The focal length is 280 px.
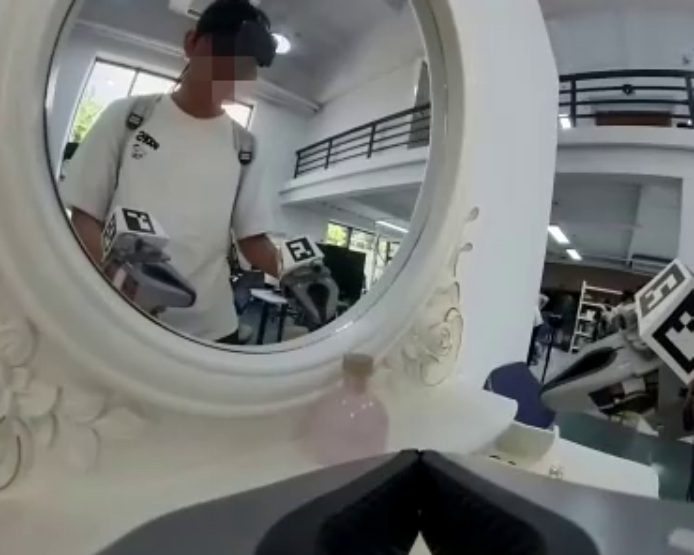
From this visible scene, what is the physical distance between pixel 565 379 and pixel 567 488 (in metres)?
0.254

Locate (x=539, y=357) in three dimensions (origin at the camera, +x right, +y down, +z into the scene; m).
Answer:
(3.158, 1.280, 3.862)

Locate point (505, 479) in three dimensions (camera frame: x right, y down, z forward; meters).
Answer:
(0.047, 0.063, 0.065)

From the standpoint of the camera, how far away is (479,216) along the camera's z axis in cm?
46.6

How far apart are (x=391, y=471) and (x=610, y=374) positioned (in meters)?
0.235

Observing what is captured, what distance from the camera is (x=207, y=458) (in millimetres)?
219

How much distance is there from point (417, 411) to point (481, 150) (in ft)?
1.443

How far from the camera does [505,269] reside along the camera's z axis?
61.3 cm

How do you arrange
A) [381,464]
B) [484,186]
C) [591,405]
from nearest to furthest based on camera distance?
[381,464] → [591,405] → [484,186]

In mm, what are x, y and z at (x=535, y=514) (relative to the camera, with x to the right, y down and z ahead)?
(43, 58, 44)

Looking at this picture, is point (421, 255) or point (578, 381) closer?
point (578, 381)

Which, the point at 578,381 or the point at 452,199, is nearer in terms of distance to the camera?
the point at 578,381

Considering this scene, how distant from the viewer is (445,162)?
1.321ft

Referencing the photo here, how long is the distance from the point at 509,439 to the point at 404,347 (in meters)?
0.249

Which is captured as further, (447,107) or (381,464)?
(447,107)

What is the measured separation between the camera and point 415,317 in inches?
14.33

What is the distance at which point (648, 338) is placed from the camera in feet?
0.444

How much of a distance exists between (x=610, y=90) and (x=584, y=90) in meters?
0.292

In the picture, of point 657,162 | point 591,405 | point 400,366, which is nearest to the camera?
point 591,405

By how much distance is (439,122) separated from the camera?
16.16 inches

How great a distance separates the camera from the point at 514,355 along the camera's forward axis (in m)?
0.800

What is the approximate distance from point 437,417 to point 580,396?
0.674 feet

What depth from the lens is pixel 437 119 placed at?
41.3 centimetres
